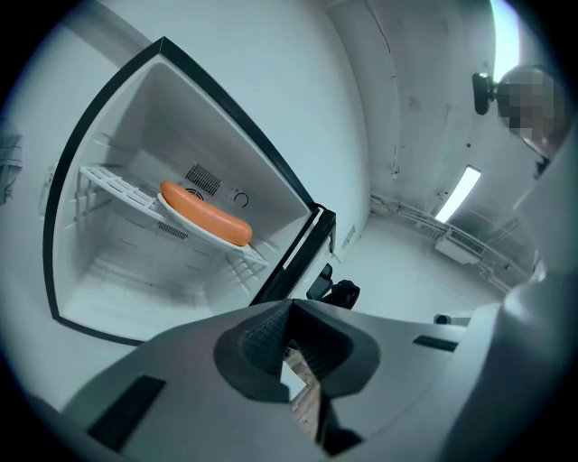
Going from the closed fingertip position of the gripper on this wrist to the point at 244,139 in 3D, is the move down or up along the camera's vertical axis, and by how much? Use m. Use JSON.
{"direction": "up", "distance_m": 0.184}

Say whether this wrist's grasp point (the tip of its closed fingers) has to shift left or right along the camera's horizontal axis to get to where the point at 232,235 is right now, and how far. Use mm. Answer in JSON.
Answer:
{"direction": "left", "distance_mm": 108}

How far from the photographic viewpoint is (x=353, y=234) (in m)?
2.721

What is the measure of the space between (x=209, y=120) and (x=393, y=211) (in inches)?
141.33

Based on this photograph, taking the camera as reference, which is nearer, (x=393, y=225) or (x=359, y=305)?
(x=359, y=305)

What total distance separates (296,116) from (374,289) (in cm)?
325.8

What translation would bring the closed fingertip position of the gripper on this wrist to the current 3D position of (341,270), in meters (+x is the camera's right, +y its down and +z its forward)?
(1.197, 0.874, 2.886)

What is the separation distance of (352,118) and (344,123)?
21.9 cm

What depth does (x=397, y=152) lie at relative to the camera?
1.564 metres

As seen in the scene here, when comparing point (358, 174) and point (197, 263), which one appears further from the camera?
point (358, 174)

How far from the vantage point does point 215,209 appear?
211 millimetres

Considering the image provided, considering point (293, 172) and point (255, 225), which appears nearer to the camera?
point (293, 172)

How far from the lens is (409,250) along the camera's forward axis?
2494mm

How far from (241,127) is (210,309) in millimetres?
461

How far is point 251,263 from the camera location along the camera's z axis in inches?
13.30

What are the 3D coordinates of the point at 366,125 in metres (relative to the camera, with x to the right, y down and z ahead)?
(1.100, -1.522, 1.529)

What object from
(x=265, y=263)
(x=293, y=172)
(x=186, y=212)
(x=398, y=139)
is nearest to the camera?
(x=186, y=212)

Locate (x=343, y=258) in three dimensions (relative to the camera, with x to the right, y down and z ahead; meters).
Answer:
(1.211, 0.634, 2.933)

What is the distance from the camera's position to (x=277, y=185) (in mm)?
261

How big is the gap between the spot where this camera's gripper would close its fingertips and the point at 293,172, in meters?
0.208

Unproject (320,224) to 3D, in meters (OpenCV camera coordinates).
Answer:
(0.069, -0.015, 0.309)

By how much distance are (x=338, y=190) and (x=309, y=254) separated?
158.3 cm

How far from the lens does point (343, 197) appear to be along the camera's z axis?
1.821 m

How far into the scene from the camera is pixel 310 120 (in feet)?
3.089

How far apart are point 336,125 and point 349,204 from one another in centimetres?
118.7

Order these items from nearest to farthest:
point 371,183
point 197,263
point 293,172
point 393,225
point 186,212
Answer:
point 186,212
point 293,172
point 197,263
point 371,183
point 393,225

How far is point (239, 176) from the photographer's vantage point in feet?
1.103
